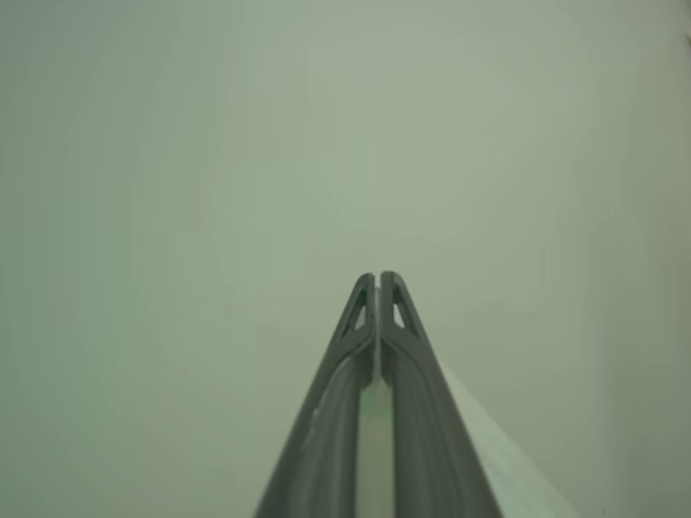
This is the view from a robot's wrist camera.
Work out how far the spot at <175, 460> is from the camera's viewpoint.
approximately 35.3 centimeters
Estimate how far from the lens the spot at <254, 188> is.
approximately 43.5 centimeters
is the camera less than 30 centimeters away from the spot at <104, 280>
no
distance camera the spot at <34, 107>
approximately 38.4 centimeters
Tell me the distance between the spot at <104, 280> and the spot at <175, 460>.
approximately 20.1 centimeters
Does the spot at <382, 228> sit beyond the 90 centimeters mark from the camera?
no
